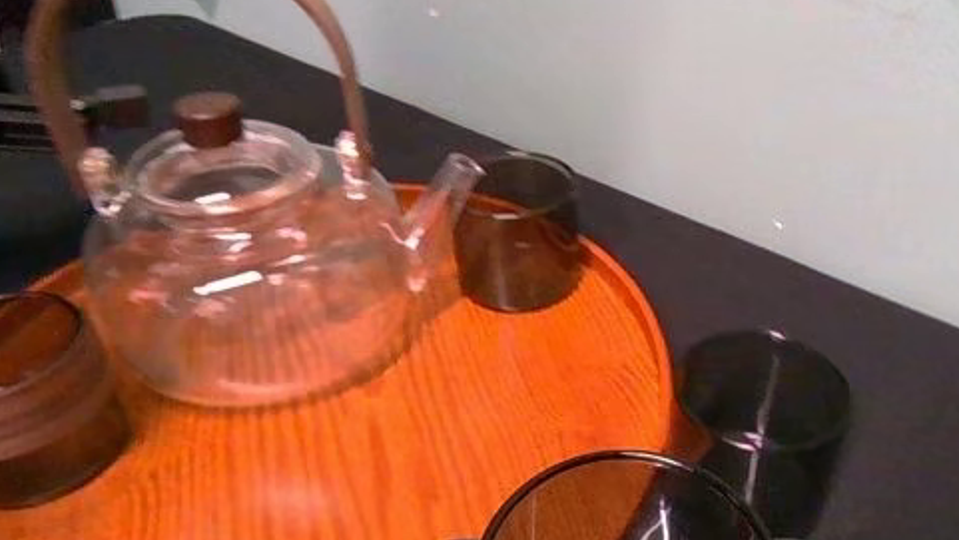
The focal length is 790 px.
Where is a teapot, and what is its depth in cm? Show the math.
Location: (260, 268)
Edge pixels: (86, 295), (350, 50)
Size in the image = √((350 - 86)² + (295 - 50)²) = 360 px
Physical size ≈ 15.3 cm
Depth = focal length × physical size / size in the image = 790 × 15.3 / 360 = 33.6 cm
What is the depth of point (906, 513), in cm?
31.1
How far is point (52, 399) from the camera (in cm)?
29.1
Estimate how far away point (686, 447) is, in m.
0.288
